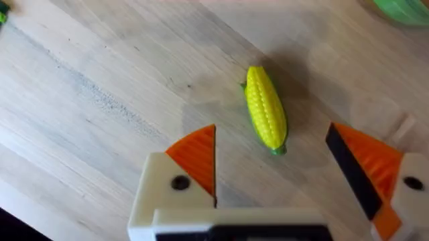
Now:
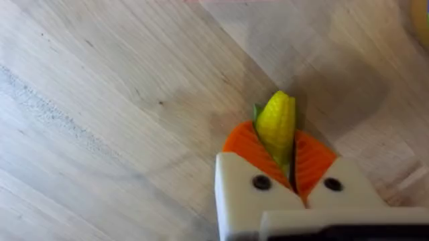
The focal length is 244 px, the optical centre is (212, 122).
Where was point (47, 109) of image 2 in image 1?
[108, 101]
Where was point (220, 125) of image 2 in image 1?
[235, 99]
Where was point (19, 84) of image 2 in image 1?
[89, 84]
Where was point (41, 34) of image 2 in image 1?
[105, 46]
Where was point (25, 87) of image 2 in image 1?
[93, 86]
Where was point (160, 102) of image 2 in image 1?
[188, 86]
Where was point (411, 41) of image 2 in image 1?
[369, 14]
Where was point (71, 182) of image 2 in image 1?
[124, 160]
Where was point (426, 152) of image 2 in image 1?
[409, 103]
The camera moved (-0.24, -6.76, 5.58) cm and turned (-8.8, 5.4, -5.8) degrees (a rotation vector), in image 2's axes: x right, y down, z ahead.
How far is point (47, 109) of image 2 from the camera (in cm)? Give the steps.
Match in image 1: (108, 101)
Lens distortion: small
Corrected for the turn = (108, 101) rotated by (8.8, -5.4, 5.8) degrees = (81, 48)
Disparity in y = 48 - 109 = -61 px
Pixels from centre = 48 - 122 = -74 px
Depth = (focal length * move down - pixels from centre * move ahead) / disparity = (244 * (-6.76) - (-74) * 5.58) / (-61) = (-1649.44 - (-412.92)) / (-61) = -1236.52 / (-61) = 20.3 cm
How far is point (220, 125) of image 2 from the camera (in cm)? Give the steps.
Match in image 1: (235, 99)
Lens distortion: small
Corrected for the turn = (235, 99) rotated by (8.8, -5.4, 5.8) degrees = (216, 62)
Disparity in y = 62 - 125 = -63 px
Pixels from centre = 62 - 122 = -60 px
Depth = (focal length * move down - pixels from centre * move ahead) / disparity = (244 * (-6.76) - (-60) * 5.58) / (-63) = (-1649.44 - (-334.8)) / (-63) = -1314.64 / (-63) = 20.9 cm
